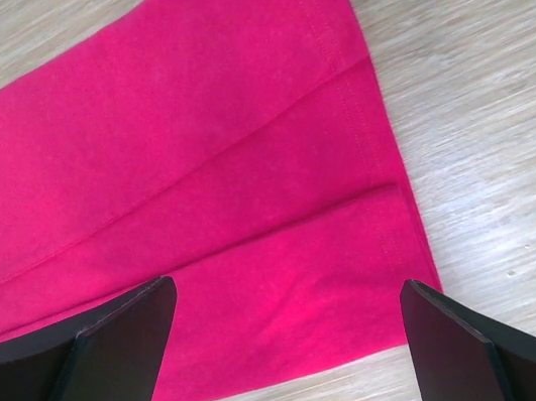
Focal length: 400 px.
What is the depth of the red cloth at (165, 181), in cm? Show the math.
True span ~ 25.9 cm
Edge pixels: (119, 20), (226, 395)
Span in the image = sqrt((226 - 119)**2 + (395 - 20)**2) = 390 px
Distance = focal length * true span / span in the image = 400 * 25.9 / 390 = 26.6 cm
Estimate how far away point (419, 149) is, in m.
0.236
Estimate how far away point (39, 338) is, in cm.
8.6
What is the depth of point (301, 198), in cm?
25.1
